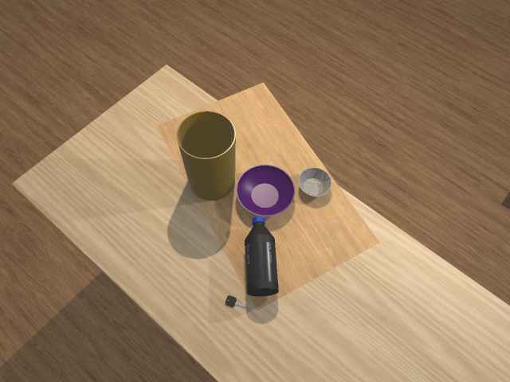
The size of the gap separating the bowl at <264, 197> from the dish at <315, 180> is 1.5 cm.
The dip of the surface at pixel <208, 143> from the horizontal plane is 89°.
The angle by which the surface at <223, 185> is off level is 89°.
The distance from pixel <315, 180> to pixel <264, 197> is 14.1 cm.
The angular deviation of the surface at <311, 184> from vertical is 90°.
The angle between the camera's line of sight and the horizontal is 62°.
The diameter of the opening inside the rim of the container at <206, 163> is 12.2 cm.
